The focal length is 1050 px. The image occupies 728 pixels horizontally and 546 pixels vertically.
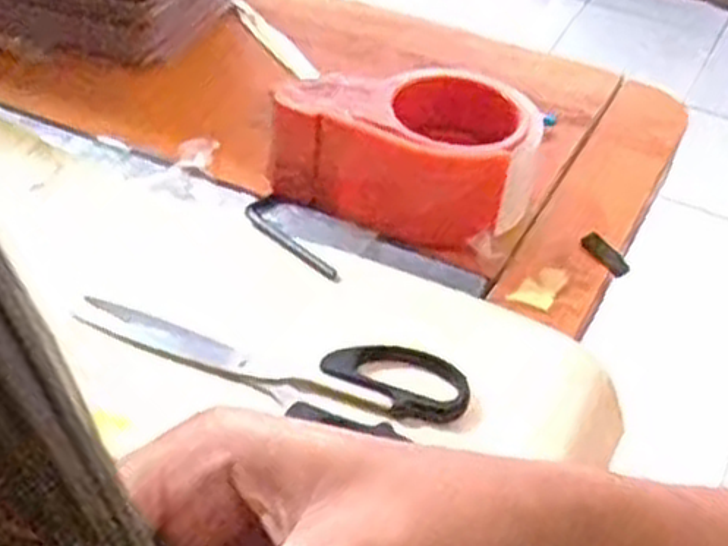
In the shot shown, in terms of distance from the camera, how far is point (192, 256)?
1.857ft

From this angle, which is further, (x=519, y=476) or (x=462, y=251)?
(x=462, y=251)

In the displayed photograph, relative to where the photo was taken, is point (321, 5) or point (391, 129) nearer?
point (391, 129)

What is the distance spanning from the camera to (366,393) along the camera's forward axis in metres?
0.481

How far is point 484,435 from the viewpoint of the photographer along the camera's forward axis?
479mm

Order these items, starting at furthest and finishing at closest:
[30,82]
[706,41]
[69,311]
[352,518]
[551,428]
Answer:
[706,41] > [30,82] > [69,311] > [551,428] > [352,518]

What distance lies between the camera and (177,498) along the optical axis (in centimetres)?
27.6

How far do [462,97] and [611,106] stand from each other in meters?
0.135

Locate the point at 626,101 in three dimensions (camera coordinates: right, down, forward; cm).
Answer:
(16.7, -10.9, 66.4)

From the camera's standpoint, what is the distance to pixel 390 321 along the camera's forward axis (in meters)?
0.518

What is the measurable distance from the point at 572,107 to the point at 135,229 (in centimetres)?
28.4

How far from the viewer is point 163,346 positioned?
1.696 feet

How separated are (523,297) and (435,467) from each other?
25.8 centimetres

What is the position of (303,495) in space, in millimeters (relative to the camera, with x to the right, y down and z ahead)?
(-16, 58, 275)

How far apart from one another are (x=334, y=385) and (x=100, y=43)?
35.2 cm

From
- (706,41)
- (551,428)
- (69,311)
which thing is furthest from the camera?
(706,41)

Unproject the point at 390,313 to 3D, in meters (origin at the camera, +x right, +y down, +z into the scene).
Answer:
(0.013, 0.020, 0.520)

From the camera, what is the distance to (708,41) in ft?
8.717

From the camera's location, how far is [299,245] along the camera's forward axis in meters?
0.560

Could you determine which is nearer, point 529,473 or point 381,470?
point 381,470

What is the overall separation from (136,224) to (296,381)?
0.505ft

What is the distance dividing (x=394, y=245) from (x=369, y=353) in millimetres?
87

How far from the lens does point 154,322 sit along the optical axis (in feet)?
1.740
